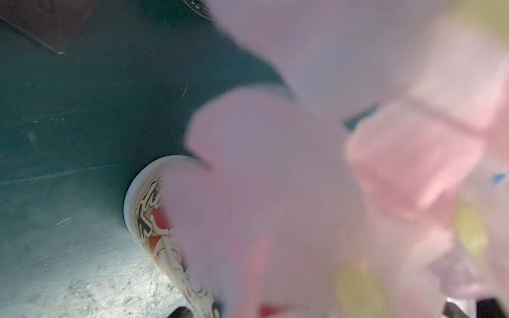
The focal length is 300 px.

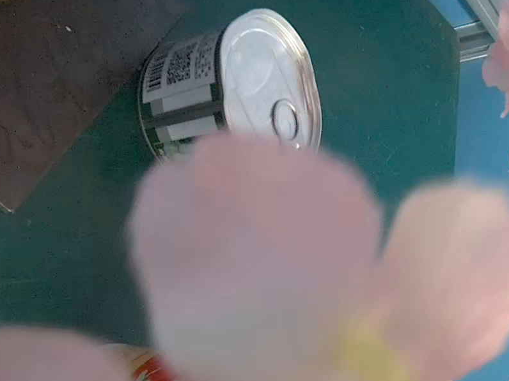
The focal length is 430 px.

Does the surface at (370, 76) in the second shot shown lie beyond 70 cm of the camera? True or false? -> False
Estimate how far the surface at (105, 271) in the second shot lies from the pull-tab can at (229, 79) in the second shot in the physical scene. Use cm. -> 10.4
